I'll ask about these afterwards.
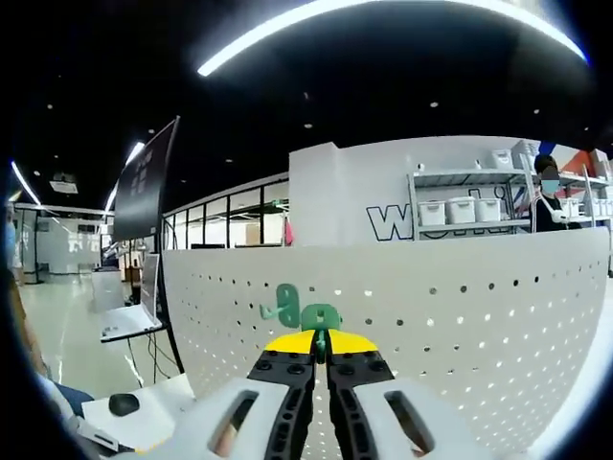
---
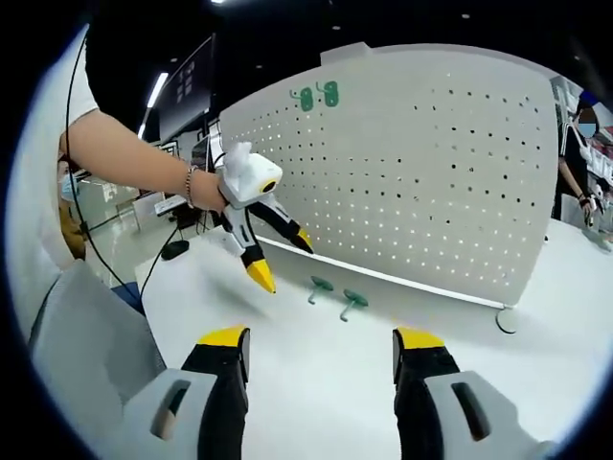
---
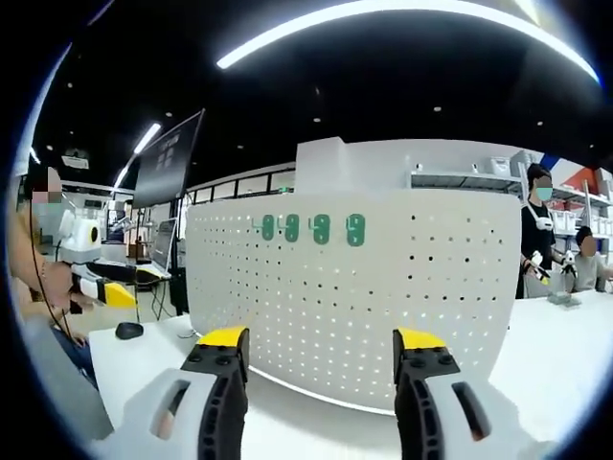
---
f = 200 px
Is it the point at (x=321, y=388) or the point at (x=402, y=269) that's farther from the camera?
point at (x=321, y=388)
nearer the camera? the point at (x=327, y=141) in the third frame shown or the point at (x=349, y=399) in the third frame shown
point at (x=349, y=399) in the third frame shown
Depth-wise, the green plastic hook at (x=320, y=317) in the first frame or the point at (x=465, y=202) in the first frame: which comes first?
green plastic hook at (x=320, y=317) in the first frame
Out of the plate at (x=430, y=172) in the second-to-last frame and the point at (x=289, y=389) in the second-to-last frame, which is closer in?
point at (x=289, y=389) in the second-to-last frame
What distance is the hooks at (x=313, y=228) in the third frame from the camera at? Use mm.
305
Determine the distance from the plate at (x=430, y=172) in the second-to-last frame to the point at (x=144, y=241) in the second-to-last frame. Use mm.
3851
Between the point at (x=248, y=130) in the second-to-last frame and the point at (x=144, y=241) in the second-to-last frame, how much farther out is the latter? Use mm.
2104
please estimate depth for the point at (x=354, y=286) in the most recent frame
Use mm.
275
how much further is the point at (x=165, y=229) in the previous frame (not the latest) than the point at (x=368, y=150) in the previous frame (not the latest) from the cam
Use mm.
2561
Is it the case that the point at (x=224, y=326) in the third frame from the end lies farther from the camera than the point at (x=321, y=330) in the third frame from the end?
yes
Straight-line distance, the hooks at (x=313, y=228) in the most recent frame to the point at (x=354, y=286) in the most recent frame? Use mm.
104
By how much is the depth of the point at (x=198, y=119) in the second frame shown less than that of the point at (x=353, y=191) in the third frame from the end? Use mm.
2131
